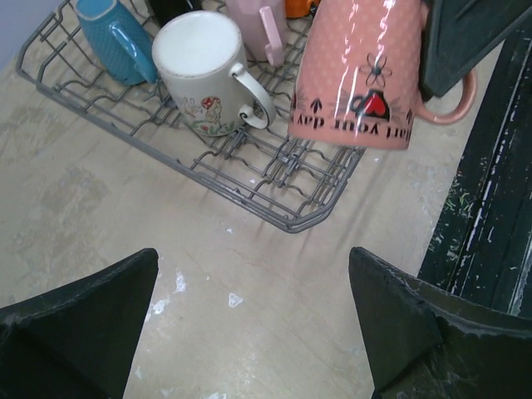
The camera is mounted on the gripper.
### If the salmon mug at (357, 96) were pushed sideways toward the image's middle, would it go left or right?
left

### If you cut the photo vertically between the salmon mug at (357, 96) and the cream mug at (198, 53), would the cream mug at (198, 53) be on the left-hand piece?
yes

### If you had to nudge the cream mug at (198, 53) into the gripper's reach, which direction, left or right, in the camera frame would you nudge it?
right

